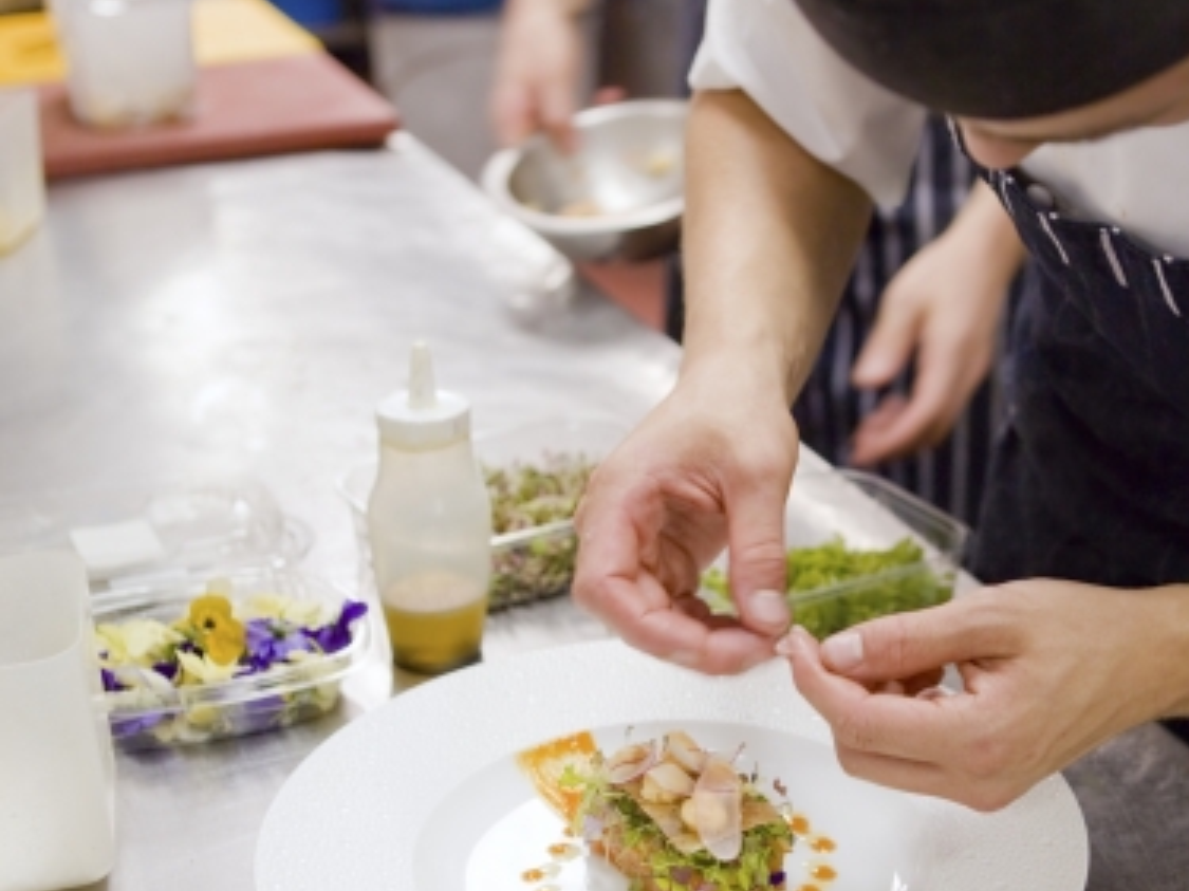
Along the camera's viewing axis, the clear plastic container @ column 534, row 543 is 4.8 feet out.
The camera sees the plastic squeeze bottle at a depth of 4.5 feet.
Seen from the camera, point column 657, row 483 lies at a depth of 4.3 feet.
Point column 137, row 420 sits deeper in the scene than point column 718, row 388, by 1.0 feet.
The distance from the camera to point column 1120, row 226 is 4.6 feet.
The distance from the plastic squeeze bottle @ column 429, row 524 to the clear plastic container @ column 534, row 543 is 0.3 feet.
